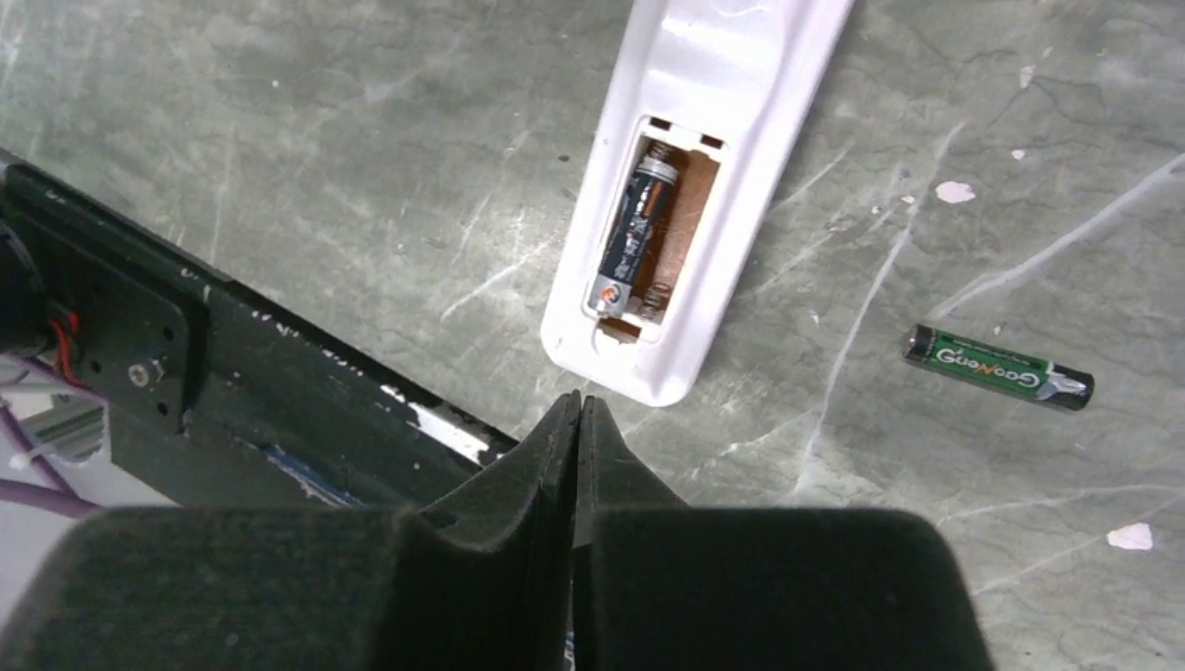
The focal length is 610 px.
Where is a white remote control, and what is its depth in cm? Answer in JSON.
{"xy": [727, 84], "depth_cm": 14.1}
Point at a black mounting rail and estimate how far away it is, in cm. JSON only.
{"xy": [280, 392], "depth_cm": 25.1}
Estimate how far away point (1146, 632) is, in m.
0.169
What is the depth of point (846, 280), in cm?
16.6
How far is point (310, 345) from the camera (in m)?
0.238
